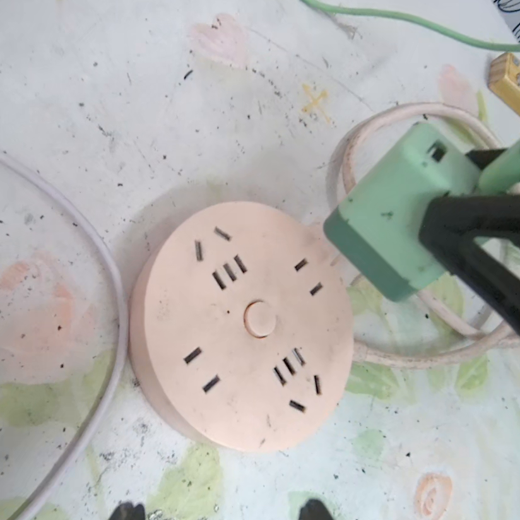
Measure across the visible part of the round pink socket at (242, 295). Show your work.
Real size ≈ 9.8 cm
Opposite edges: (242, 200), (242, 450)
Size in the image = 450 - 200 = 250 px
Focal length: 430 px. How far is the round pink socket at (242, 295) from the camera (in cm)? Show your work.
Depth = focal length × real size / size in the image = 430 × 9.8 / 250 = 16.9 cm
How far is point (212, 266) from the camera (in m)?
0.177
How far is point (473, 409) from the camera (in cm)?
26.2
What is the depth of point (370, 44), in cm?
29.6
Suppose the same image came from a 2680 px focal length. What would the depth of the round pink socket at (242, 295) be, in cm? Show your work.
Depth = focal length × real size / size in the image = 2680 × 9.8 / 250 = 105.1 cm
